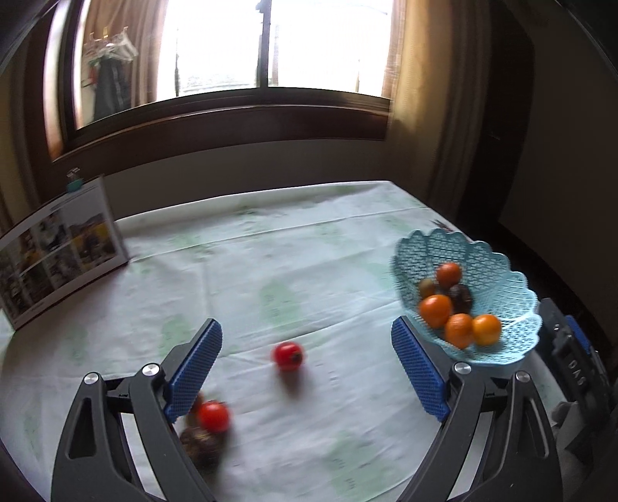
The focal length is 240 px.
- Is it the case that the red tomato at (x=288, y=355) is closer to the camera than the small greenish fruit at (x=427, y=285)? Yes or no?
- Yes
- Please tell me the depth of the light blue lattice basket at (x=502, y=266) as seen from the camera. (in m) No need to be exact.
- 0.26 meters
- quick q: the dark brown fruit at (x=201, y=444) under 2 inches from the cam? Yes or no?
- No
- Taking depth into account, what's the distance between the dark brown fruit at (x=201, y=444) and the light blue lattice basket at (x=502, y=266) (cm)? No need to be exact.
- 40 centimeters
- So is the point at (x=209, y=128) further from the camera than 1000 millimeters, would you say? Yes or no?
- No
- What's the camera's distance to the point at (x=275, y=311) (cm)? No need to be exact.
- 26 centimeters
